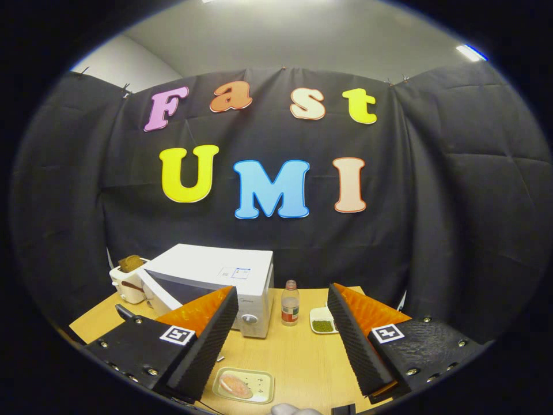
Question: Can you estimate how far the small bottle at [290, 303] is from pixel [182, 316] (inches)?
Answer: 20.5in or so.

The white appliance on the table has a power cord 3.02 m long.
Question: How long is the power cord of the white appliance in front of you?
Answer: 3.02 m

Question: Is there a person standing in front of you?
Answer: No, nobody is there

Question: What is the distance between the camera and the white microwave at [223, 274] (inches)?
Answer: Approximately 19.8in.

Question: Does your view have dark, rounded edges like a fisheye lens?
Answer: Yes, dark and rounded

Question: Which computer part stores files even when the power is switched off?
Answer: The storage drive

Question: camera to pixel [246, 218] distance pls
I need it in inches.
Answer: I'd estimate 34.1in.

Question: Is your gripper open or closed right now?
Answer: Your gripper is open, with a gap between its fingers.

